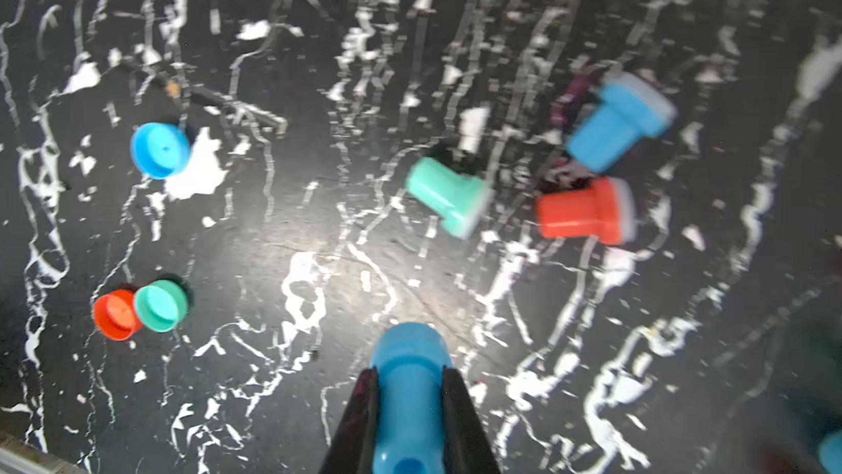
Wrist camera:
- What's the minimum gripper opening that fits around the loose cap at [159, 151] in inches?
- Around 1.2 in, I'd say.
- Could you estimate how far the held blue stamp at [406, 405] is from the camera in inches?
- 3.1 in from the camera.
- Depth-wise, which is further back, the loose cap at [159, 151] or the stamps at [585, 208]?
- The loose cap is farther.
